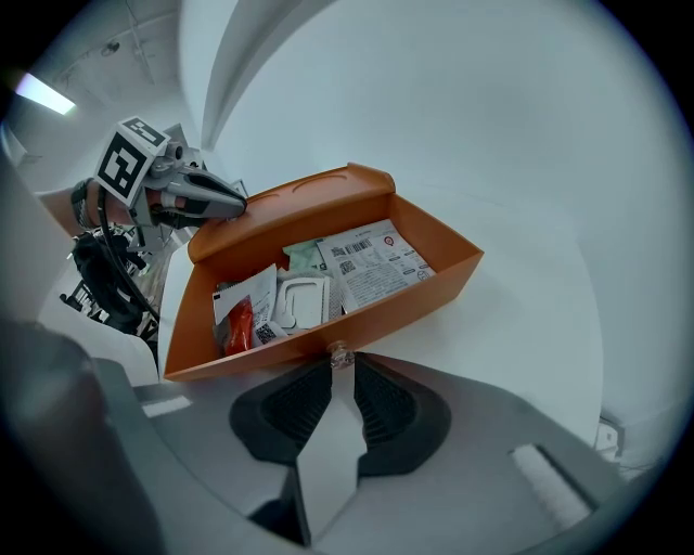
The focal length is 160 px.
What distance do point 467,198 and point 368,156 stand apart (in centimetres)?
32.2

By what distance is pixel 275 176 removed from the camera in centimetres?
92.6

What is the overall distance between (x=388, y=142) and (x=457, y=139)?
18.4 centimetres

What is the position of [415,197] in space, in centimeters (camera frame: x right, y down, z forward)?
(15.7, -17.8, 33.7)

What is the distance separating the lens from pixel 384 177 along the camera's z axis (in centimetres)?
17.5

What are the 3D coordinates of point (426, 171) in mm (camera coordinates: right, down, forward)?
(202, -264, 351)

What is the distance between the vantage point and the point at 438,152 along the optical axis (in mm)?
297

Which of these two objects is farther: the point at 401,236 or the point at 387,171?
the point at 387,171

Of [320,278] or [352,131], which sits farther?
[352,131]

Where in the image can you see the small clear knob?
(338,352)

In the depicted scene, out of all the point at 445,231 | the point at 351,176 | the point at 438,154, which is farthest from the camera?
the point at 438,154

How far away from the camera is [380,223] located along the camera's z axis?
208 mm

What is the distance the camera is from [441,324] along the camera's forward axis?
0.14m

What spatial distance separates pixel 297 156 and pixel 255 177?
0.81m

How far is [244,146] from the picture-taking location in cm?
98.6

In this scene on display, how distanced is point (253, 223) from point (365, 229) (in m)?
0.14

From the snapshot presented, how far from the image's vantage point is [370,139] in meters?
0.39

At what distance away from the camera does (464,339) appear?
0.415ft

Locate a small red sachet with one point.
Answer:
[239,324]
